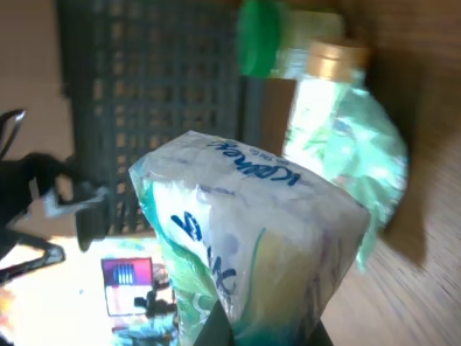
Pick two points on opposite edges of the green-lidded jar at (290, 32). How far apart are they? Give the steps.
True size ≈ 5.8 cm
Opposite edges: (287, 77), (292, 6)
Apparent size = √((292 − 287)² + (77 − 6)²) = 71 px
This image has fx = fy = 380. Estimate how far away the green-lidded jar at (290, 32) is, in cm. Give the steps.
Depth = focal length × true size ÷ apparent size = 380 × 5.8 ÷ 71 = 31.0 cm
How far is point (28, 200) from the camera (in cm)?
36.1
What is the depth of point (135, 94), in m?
0.532
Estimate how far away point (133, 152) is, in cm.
56.1
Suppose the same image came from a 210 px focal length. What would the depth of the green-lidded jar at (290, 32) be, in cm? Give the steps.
Depth = focal length × true size ÷ apparent size = 210 × 5.8 ÷ 71 = 17.2 cm
